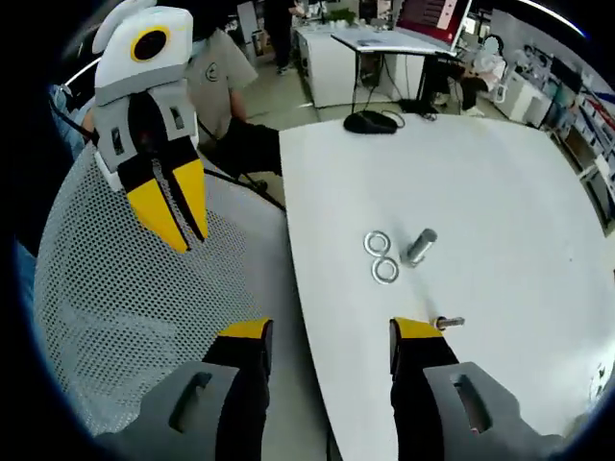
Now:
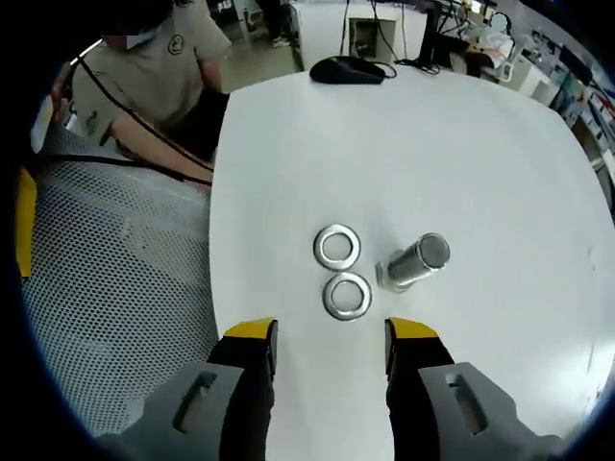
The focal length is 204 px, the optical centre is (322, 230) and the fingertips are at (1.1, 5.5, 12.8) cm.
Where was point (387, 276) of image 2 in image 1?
[407, 258]
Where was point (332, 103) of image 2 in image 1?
[363, 150]
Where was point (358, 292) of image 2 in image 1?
[391, 268]
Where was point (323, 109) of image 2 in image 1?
[358, 154]
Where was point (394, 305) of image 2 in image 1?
[411, 276]
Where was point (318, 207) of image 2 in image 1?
[361, 218]
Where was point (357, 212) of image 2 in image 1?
[387, 224]
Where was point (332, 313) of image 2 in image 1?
[377, 280]
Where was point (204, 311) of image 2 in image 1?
[279, 290]
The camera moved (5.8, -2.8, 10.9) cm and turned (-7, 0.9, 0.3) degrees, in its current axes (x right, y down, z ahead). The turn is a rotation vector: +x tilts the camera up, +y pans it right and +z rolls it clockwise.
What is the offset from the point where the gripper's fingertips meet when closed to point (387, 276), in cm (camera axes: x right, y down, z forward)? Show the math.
In image 1: (407, 258)
Lens distortion: small
Corrected for the turn = (407, 258) rotated by (7, -0.9, -0.3) degrees = (403, 232)
Disparity in y = 232 - 276 = -44 px
Pixels from centre = 232 - 230 = 2 px
Depth = (focal length * move down - pixels from centre * move ahead) / disparity = (204 * (-2.8) - 2 * 10.9) / (-44) = (-571.2 - 21.8) / (-44) = -593 / (-44) = 13.5 cm
Right of the camera: about 4.6 cm
Down from the camera: about 3.2 cm
From the fingertips = (right, down, depth) - fingertips = (4.6, 3.2, 13.5) - (1.1, 5.5, 12.8) = (3.5, -2.3, 0.7) cm
Between the fingers? no
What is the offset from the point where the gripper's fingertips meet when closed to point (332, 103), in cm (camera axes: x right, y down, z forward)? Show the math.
In image 1: (363, 150)
Lens distortion: too large to triangulate
Depth: about 22.5 cm
Right of the camera: about 1.3 cm
Down from the camera: about -16.4 cm
From the fingertips = (right, down, depth) - fingertips = (1.3, -16.4, 22.5) - (1.1, 5.5, 12.8) = (0.2, -21.9, 9.7) cm
Between the fingers? no
